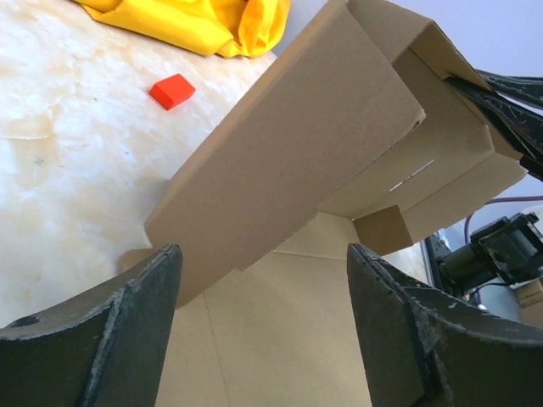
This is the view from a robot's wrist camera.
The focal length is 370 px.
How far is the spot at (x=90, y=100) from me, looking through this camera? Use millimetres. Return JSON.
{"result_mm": 282}
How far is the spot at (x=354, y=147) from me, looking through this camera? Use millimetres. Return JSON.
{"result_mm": 172}
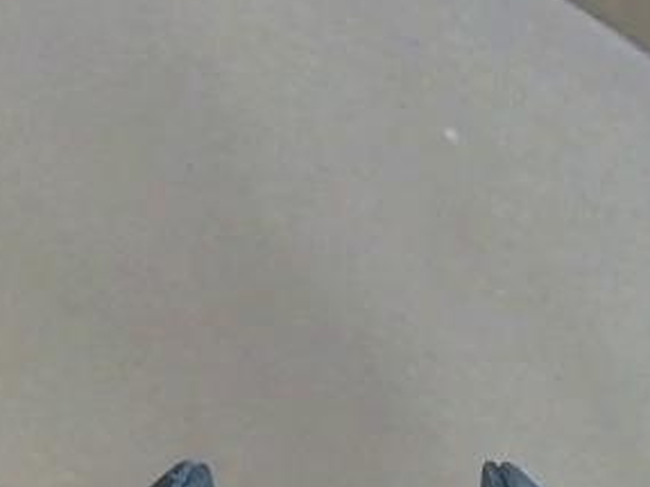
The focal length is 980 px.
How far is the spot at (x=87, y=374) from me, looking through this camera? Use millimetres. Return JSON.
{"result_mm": 237}
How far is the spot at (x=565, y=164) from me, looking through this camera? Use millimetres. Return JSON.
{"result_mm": 182}
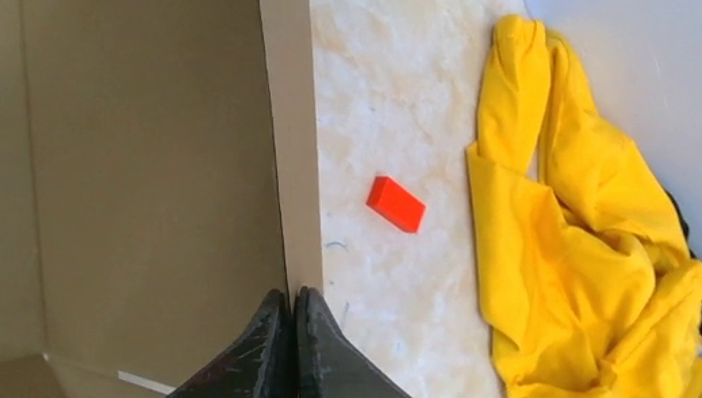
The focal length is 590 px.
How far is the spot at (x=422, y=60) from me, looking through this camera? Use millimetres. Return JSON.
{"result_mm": 491}
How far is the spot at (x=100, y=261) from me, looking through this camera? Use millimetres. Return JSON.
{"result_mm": 242}
